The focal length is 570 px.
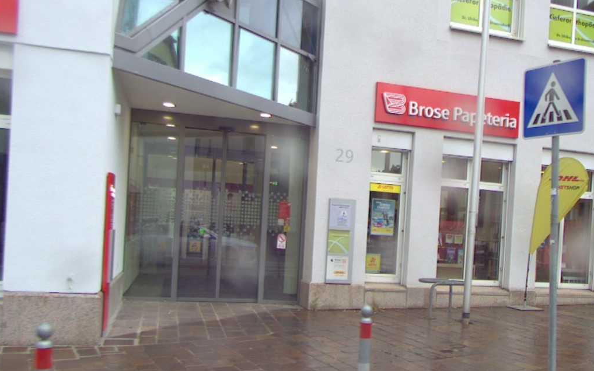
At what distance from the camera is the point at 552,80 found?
193 inches

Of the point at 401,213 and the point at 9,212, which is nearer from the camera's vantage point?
the point at 9,212

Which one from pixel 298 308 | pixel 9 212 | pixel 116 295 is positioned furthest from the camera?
pixel 298 308

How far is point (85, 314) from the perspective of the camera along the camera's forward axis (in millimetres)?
6354

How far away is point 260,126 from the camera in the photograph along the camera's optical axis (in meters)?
10.1

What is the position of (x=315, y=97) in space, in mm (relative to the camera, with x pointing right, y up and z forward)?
(314, 1421, 9850)

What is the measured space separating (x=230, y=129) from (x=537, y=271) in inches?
270

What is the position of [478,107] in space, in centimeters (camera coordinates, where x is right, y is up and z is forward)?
(279, 115, 890)

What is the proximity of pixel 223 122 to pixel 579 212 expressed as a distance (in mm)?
9322

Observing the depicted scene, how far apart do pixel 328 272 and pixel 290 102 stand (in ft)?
9.13

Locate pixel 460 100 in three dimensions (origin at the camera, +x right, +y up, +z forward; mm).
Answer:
(2950, 1457, 10444)

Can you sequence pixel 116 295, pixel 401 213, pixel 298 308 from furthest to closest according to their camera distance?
pixel 401 213
pixel 298 308
pixel 116 295

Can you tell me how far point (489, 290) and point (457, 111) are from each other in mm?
3217

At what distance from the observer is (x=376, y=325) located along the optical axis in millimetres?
10027

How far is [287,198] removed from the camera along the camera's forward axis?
10.2m

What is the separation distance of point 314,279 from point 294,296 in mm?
739

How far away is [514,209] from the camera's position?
1080cm

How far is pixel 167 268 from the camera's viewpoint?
9.66m

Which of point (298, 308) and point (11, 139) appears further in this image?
point (298, 308)

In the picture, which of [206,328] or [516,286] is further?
[516,286]

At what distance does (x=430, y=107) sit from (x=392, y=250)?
8.27ft

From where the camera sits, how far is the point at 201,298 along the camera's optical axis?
31.2 feet

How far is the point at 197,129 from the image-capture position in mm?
12045
